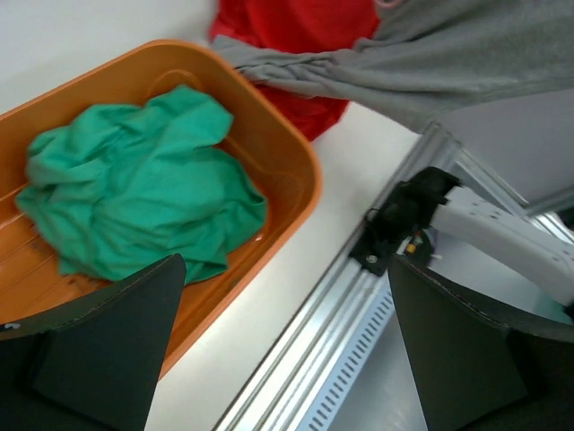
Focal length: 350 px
please estimate depth for the spot at [86, 128] -> It's 37.4 centimetres away.
Camera-to-spot at [204, 329] range? -> 32.0 centimetres, roughly.
Estimate the distance that separates the spot at [511, 33] and the spot at [119, 17]. -> 59.6 centimetres or so.
Say the depth of the spot at [511, 33]. -> That's 33.8 centimetres.
How far from the camera would you say the spot at [295, 153] is? -> It's 44.7 centimetres away.
Let me know the depth of the spot at [246, 214]. -> The spot at [246, 214] sits about 51.4 centimetres away.
Estimate the camera's range to the spot at [259, 87]. -> Its depth is about 56.4 centimetres.
